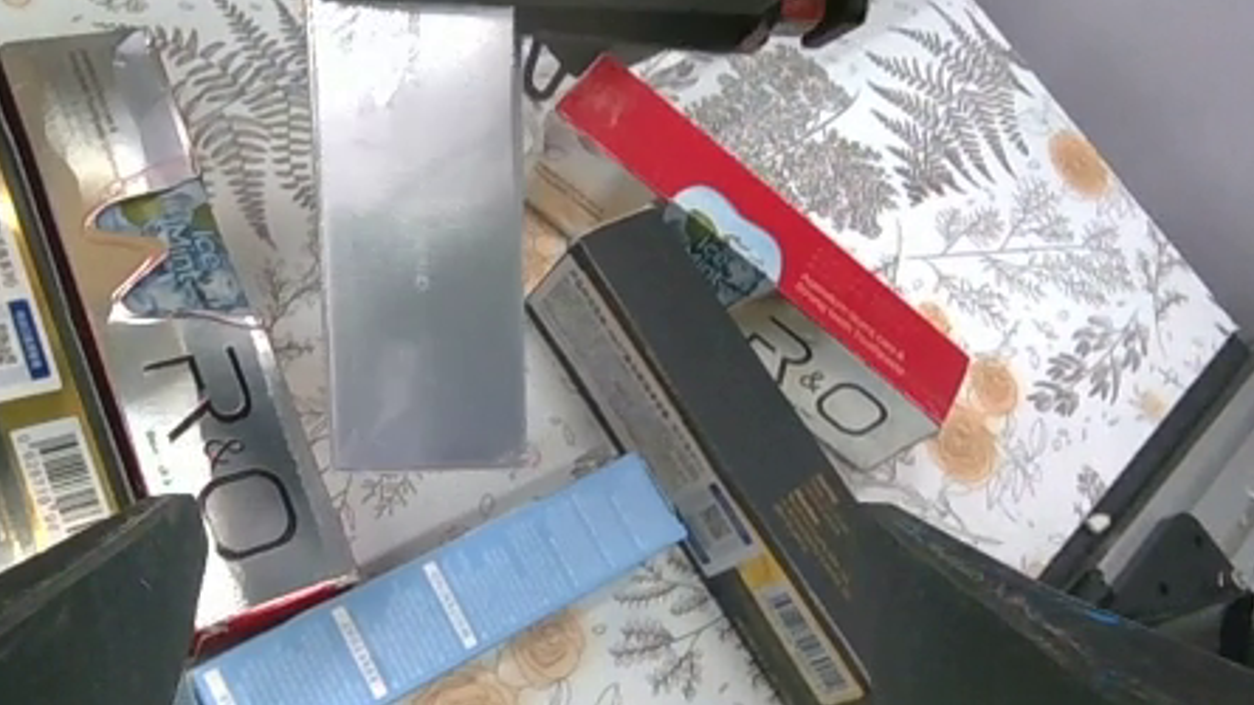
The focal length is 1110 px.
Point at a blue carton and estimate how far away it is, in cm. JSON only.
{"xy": [429, 624], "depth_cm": 31.3}
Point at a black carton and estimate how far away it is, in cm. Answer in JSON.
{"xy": [711, 469], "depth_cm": 36.7}
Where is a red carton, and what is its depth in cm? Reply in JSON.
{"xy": [773, 263], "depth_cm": 40.5}
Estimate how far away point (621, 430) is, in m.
0.396
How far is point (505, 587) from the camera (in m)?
0.326
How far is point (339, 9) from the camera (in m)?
0.191
